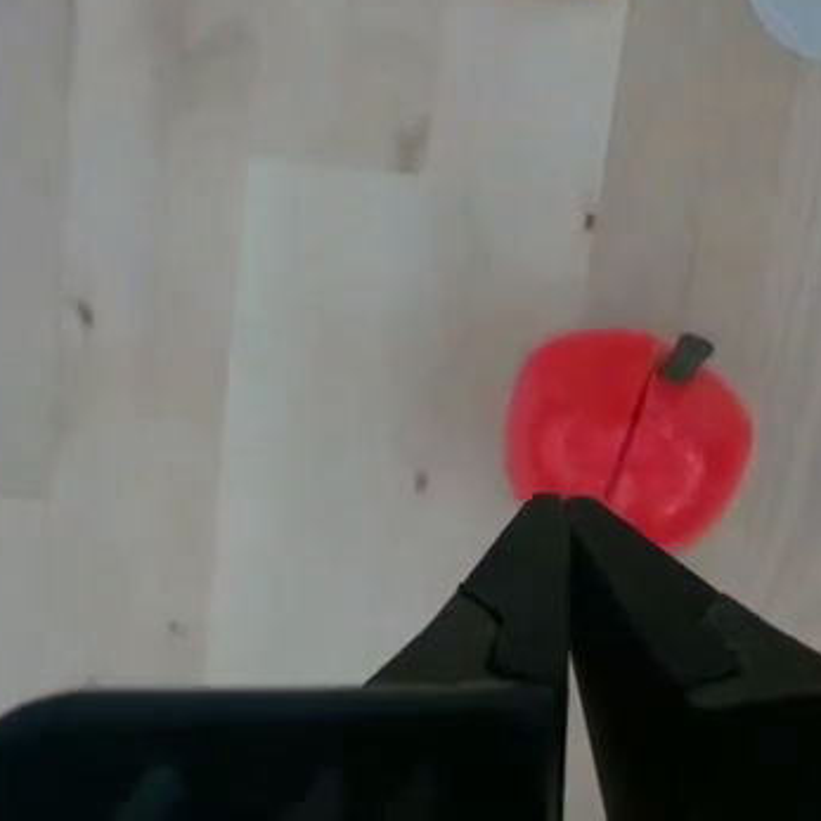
**Question:** Ignoring left-right and up-down, how far ahead of the fingers along the gripper's pointing direction is the red fruit at (630, 434)? A rough figure will do.
**Answer:** 59 mm

**Question:** What's the left-right separation from the fingertips to the red fruit at (630, 434)? A rough figure will do.
**Answer:** Right by 18 mm

